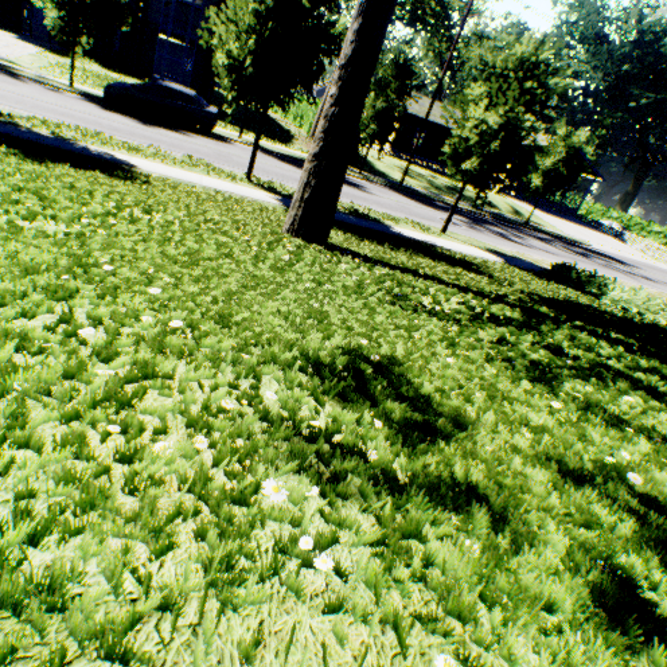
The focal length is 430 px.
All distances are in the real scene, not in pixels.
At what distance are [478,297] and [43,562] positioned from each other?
6104mm

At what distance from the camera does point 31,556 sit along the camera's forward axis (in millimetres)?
1259

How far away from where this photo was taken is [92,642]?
1.09 m

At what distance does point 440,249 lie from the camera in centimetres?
1227

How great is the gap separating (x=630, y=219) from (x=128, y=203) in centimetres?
6995

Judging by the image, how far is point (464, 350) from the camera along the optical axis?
4106 mm

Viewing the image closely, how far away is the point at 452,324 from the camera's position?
190 inches

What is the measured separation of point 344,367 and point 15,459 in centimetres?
187

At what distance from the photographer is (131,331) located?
259 centimetres

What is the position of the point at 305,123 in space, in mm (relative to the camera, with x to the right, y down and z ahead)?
(-2289, -17212, 33662)

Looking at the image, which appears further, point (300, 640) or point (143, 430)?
point (143, 430)

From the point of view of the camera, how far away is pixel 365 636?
138 centimetres

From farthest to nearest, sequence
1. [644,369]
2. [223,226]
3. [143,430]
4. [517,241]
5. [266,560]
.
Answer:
[517,241] → [223,226] → [644,369] → [143,430] → [266,560]

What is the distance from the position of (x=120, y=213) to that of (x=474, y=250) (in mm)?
11652

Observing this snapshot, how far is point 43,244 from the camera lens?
3.43 meters

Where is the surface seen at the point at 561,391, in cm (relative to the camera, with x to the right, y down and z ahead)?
(183, 45, 364)

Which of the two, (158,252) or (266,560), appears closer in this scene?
(266,560)

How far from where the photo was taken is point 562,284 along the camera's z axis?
45.0ft

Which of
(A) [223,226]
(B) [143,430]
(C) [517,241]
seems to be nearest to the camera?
(B) [143,430]

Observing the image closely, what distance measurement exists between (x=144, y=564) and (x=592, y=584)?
1623 millimetres

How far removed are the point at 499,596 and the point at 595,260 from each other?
86.4ft

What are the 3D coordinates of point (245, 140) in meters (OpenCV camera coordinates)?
(-4.65, -10.17, 21.59)
